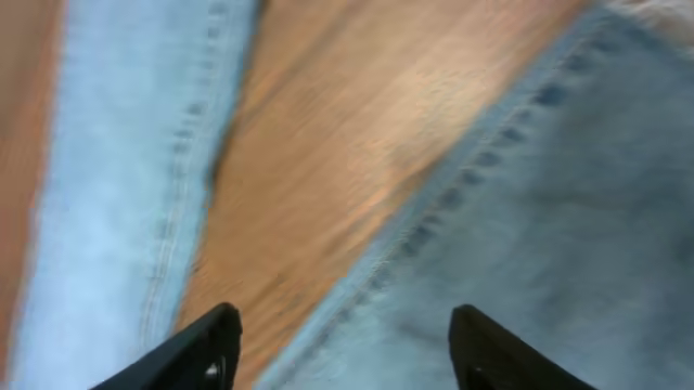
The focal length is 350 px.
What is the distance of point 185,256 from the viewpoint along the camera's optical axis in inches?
9.98

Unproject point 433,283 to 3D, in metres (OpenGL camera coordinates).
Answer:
(0.046, -0.046, -0.181)

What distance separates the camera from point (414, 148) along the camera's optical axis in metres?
0.170

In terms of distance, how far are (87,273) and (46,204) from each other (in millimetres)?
73

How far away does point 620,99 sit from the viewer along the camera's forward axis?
0.133 metres

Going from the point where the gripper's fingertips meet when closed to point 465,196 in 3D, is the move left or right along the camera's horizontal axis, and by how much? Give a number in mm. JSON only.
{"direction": "right", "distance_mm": 57}

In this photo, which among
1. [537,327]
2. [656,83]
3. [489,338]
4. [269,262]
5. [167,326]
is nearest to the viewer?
[489,338]

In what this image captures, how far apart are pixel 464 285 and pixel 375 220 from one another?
0.180 ft

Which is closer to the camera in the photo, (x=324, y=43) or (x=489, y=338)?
(x=489, y=338)

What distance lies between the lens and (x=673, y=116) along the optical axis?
0.128 meters

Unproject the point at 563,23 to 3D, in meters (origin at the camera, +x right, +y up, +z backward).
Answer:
(0.085, 0.066, -0.135)

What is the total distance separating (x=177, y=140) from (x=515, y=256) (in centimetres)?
21.2

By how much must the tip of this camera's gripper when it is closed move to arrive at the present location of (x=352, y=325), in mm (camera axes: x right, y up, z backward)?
(6, -43, -113)

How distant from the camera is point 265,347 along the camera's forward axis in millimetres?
242

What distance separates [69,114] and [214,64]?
15.3cm

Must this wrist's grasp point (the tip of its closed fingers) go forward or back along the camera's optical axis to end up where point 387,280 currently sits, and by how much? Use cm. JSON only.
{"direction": "forward", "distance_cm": 9.7}

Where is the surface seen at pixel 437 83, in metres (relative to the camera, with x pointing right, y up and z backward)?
(0.042, 0.050, -0.159)

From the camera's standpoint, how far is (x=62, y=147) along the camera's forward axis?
0.286 m

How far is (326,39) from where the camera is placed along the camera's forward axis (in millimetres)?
175

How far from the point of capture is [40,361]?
0.391 m

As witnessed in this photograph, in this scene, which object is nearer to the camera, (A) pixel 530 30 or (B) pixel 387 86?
(A) pixel 530 30

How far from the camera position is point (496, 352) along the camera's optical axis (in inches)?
2.70

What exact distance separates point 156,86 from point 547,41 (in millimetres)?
222

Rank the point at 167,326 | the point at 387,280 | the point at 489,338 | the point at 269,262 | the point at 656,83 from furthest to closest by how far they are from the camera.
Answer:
the point at 167,326
the point at 269,262
the point at 387,280
the point at 656,83
the point at 489,338

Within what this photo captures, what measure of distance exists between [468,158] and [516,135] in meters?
0.022

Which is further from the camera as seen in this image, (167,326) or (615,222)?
(167,326)

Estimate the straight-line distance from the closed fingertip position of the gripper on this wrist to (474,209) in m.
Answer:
0.097
